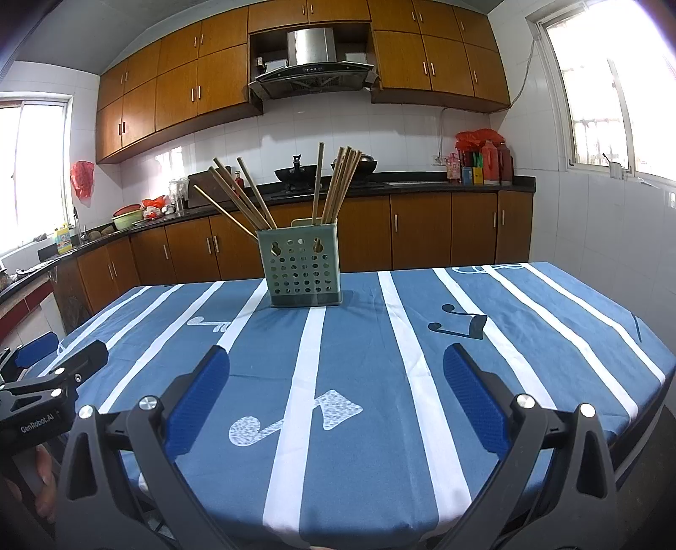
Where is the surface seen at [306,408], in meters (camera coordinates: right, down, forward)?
(-0.031, 0.133, 0.236)

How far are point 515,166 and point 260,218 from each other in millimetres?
2124

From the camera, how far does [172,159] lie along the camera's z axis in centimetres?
180.3

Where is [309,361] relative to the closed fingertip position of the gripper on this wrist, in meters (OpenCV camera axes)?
(-0.034, 0.069, 0.179)

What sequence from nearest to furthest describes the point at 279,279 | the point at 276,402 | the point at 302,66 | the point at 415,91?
the point at 276,402 → the point at 279,279 → the point at 302,66 → the point at 415,91

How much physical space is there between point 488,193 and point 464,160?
504mm

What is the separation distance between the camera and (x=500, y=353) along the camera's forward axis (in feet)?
0.893

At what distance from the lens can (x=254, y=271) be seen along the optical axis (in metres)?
1.596

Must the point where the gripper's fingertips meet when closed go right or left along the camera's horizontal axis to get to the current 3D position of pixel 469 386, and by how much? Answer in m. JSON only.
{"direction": "right", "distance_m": 0.051}

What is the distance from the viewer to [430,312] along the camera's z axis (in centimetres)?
39.4

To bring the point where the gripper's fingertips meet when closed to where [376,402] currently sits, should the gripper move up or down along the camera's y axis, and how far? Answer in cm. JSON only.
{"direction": "down", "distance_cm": 9.0}

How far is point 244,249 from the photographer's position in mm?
1544

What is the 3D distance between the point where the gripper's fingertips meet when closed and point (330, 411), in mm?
141

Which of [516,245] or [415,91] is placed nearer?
[415,91]

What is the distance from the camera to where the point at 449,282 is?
49.5 cm

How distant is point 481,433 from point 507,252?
1959 mm

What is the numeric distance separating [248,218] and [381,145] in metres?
1.816

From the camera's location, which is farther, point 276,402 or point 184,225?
point 184,225

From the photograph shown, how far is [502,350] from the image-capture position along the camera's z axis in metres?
0.276

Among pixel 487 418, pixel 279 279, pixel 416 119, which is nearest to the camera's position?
pixel 487 418

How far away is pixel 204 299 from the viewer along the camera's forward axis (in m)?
0.504

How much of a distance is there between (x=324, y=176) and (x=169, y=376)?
1.830 meters

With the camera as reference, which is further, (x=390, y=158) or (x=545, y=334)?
(x=390, y=158)

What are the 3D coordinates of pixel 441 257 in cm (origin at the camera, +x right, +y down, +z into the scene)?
(69.0, -11.7, 161.1)

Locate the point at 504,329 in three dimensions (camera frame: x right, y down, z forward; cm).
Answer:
(24.5, 7.9, 31.7)

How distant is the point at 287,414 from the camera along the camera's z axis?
229 millimetres

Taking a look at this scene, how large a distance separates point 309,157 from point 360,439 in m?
2.005
